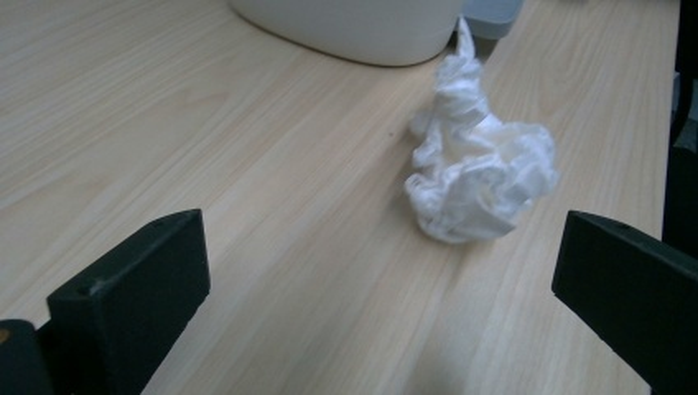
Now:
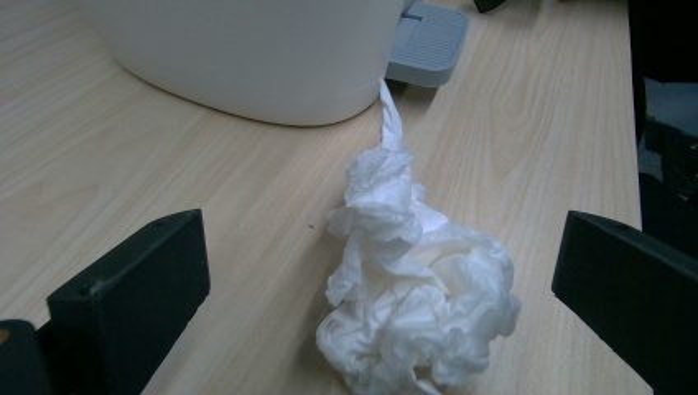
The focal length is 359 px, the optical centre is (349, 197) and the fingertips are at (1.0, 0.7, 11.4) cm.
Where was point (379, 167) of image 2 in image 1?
[461, 66]
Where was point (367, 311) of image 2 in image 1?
[442, 173]
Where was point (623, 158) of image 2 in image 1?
[657, 112]
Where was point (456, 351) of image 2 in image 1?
[512, 183]
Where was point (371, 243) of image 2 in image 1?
[450, 122]
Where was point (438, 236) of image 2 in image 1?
[498, 127]
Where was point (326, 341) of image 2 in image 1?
[412, 190]
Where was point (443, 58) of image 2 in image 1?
[505, 14]
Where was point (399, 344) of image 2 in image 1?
[470, 177]
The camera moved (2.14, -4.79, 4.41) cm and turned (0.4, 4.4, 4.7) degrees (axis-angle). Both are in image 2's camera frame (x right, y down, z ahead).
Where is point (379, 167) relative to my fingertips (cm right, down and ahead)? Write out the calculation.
Match in image 1: (461, 66)
Lens distortion: small
Corrected for the turn = (461, 66) rotated by (-0.4, -4.4, -4.7) degrees = (421, 64)
Disparity in y = 64 - 167 = -103 px
Pixels from centre = 64 - 197 = -133 px
Depth = (focal length · move down - pixels from centre · move ahead) / disparity = (359 · (-4.79) - (-133) · 4.41) / (-103) = (-1719.61 - (-586.53)) / (-103) = -1133.08 / (-103) = 11.0 cm
Right of the camera = (x - centre x) · depth / focal length = (379 - 349) · 11.0 / 359 = 0.9 cm
Down from the camera = (y - centre y) · depth / focal length = (167 - 197) · 11.0 / 359 = -0.9 cm
Offset = (right, down, depth) - fingertips = (0.9, -0.9, 11.0) - (1.0, 0.7, 11.4) = (-0.1, -1.6, -0.4) cm
Would closing now pinch that exact spot? maybe
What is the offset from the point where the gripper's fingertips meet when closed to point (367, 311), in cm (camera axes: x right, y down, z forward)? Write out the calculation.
Match in image 1: (442, 173)
Lens distortion: small
Corrected for the turn = (442, 173) rotated by (-0.4, -4.4, -4.7) degrees = (411, 170)
Disparity in y = 170 - 311 = -141 px
Pixels from centre = 170 - 197 = -27 px
Depth = (focal length · move down - pixels from centre · move ahead) / disparity = (359 · (-4.79) - (-27) · 4.41) / (-141) = (-1719.61 - (-119.07)) / (-141) = -1600.54 / (-141) = 11.4 cm
Right of the camera = (x - centre x) · depth / focal length = (367 - 349) · 11.4 / 359 = 0.6 cm
Down from the camera = (y - centre y) · depth / focal length = (311 - 197) · 11.4 / 359 = 3.6 cm
Offset = (right, down, depth) - fingertips = (0.6, 3.6, 11.4) - (1.0, 0.7, 11.4) = (-0.4, 2.9, 0.0) cm
Would closing now pinch that exact spot? no
